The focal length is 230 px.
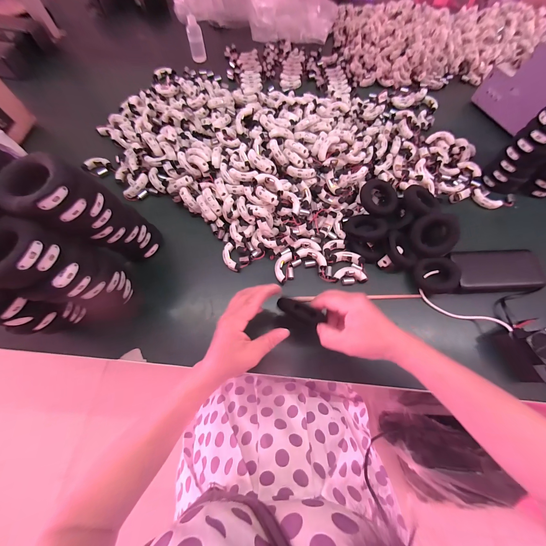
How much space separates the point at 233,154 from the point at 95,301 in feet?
1.164

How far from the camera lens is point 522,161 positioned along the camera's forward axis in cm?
43.8

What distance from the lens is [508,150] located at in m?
0.452

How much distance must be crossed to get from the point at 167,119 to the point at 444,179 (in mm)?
603

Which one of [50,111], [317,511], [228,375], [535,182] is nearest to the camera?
[317,511]

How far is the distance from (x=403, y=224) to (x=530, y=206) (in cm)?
31.7

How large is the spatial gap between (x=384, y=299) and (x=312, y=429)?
25.1 cm

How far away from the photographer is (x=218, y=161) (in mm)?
446

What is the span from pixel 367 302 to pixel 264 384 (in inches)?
12.14

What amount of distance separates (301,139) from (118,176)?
14.75 inches

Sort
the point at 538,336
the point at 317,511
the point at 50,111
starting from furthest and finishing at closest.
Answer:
the point at 50,111 → the point at 538,336 → the point at 317,511

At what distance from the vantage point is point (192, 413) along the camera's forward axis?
0.938 ft

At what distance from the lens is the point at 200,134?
1.604ft

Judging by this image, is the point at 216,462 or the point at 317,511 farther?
the point at 216,462

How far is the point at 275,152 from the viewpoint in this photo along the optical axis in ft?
1.456

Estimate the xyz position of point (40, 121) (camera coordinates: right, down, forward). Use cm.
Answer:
(-54.1, -35.2, 54.0)

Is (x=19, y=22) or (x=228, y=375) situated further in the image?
(x=19, y=22)

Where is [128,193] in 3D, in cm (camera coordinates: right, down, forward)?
(-28.0, -15.4, 44.9)

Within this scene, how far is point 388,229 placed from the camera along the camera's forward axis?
0.416 m

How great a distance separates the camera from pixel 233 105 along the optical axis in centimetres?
52.0

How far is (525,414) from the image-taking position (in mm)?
235

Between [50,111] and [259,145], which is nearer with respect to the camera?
[259,145]

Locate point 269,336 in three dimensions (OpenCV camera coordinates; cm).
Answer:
(-0.4, 7.9, 28.8)
